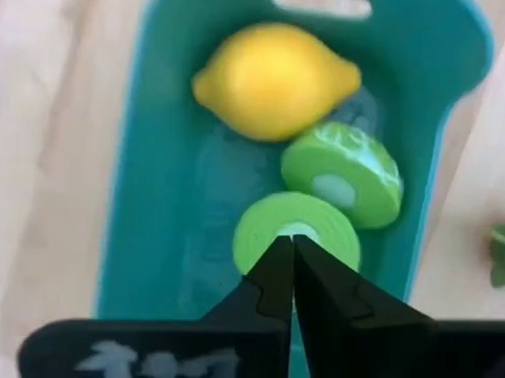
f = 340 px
Operator: Could you tell me whether the yellow lemon near (274, 79) would fit into a gap 2 cm wide?
Robot: no
Operator: Where along the depth axis is the yellow lemon near (274, 79), counting from the camera?
Robot: approximately 11.7 cm
